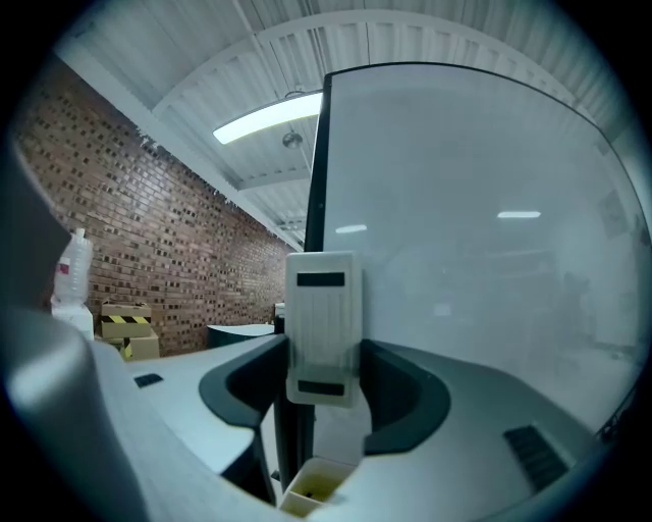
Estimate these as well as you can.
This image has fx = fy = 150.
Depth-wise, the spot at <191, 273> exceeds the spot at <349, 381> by 1465 mm.
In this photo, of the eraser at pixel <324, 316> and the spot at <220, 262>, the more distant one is the spot at <220, 262>.
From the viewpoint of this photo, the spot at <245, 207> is 2553 mm away.
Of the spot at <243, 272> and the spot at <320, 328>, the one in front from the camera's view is the spot at <320, 328>.
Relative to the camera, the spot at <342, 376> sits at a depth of 84 mm.
